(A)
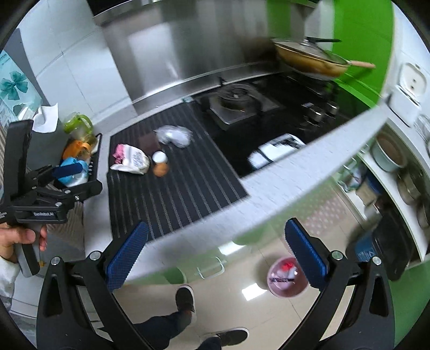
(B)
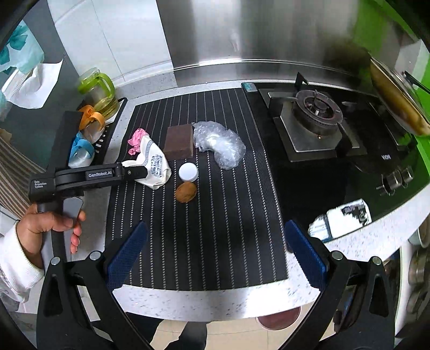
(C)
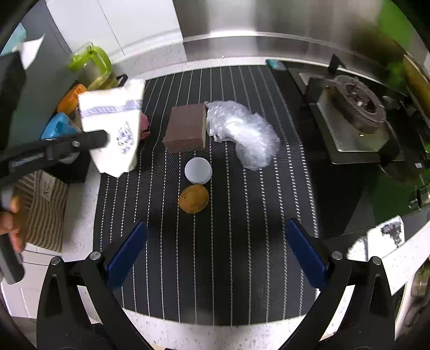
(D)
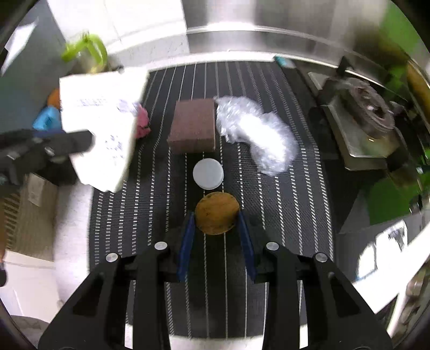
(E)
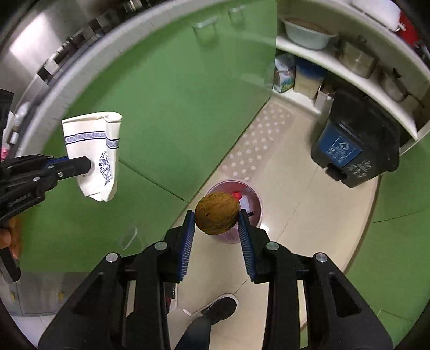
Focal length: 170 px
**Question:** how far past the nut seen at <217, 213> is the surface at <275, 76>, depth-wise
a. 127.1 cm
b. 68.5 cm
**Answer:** b.

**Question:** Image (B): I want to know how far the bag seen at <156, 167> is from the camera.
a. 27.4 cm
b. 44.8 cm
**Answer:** a.

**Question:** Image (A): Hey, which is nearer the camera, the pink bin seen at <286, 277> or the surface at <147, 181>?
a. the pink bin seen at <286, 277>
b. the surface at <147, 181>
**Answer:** b.

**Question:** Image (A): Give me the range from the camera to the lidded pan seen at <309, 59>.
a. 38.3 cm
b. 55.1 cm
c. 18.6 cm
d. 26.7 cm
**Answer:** a.

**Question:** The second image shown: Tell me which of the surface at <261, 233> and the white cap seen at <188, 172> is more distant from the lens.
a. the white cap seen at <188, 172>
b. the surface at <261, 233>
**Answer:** a.

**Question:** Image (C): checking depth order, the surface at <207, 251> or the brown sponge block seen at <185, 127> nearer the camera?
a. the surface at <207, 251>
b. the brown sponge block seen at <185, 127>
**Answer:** a.

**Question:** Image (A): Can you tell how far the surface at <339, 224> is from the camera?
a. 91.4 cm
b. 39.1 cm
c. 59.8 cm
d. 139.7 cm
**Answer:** a.

